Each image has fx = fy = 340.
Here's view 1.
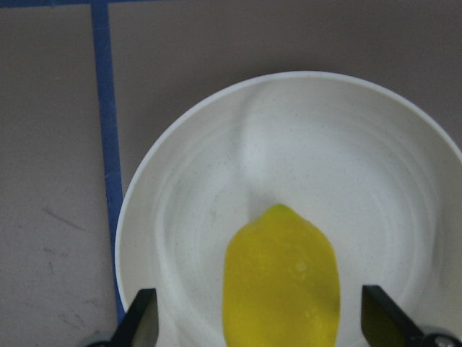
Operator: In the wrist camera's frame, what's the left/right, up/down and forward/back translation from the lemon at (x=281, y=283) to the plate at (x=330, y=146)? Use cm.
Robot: Right 3.5 cm, then up 6.3 cm, then forward 4.9 cm
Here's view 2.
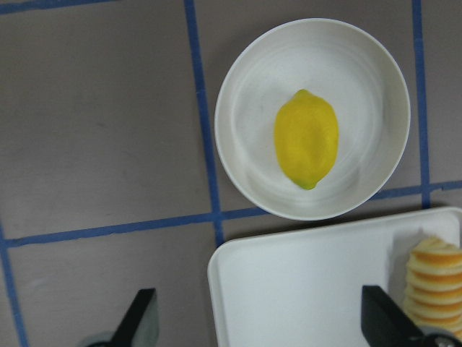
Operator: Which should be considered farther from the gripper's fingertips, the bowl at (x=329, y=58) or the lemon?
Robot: The bowl
